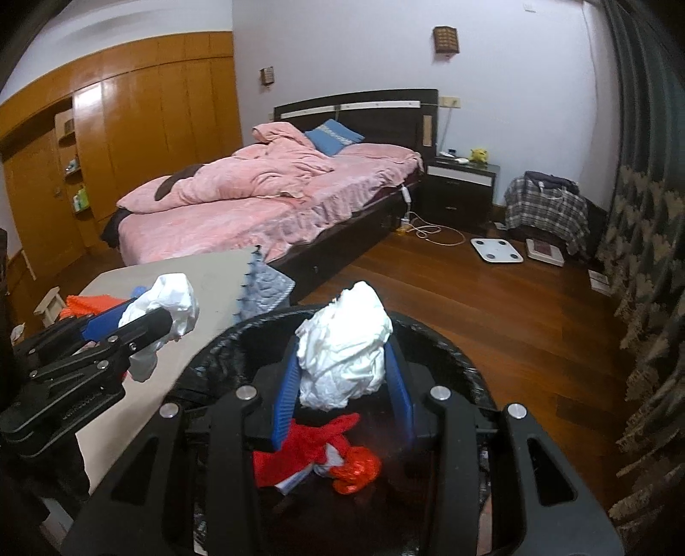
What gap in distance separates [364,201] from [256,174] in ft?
1.979

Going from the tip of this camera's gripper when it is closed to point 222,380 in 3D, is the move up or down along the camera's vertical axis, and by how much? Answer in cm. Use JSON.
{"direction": "down", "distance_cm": 8.5}

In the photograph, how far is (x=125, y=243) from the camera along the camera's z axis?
1051 mm

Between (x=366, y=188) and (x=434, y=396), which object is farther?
(x=366, y=188)

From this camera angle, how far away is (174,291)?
5.85 inches

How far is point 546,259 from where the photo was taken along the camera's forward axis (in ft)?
4.253

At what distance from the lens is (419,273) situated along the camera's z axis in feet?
4.361

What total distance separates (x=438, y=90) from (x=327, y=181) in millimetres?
1306

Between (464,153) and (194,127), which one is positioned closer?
(464,153)

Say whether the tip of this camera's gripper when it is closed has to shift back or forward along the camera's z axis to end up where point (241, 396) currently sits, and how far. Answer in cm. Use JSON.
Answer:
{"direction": "back", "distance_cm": 5.5}

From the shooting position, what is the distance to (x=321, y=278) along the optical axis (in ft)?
4.146

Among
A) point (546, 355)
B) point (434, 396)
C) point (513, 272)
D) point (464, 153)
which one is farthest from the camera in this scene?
point (464, 153)

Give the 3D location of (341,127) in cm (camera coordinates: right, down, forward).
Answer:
(-2.6, -139.2, 209.1)

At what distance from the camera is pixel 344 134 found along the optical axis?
205.2 cm

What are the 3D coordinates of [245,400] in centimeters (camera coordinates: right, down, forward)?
(-3.1, 3.7, 7.2)

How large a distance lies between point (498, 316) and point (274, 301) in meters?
0.941

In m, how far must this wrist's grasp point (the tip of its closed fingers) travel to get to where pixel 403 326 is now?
0.203

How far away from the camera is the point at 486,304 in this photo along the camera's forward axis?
1078 mm

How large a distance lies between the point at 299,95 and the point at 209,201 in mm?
2010

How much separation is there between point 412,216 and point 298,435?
1.715 m

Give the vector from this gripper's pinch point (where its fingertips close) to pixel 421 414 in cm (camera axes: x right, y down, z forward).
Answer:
(2.2, 0.4, -6.0)

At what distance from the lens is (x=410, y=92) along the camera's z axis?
1663mm

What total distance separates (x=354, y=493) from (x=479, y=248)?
154.2cm

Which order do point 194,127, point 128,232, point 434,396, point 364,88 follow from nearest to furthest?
1. point 434,396
2. point 128,232
3. point 364,88
4. point 194,127

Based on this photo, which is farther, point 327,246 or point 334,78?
point 334,78

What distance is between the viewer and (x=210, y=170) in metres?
1.130

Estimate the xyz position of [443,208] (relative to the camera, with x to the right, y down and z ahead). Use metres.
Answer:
(0.703, -0.512, 1.707)
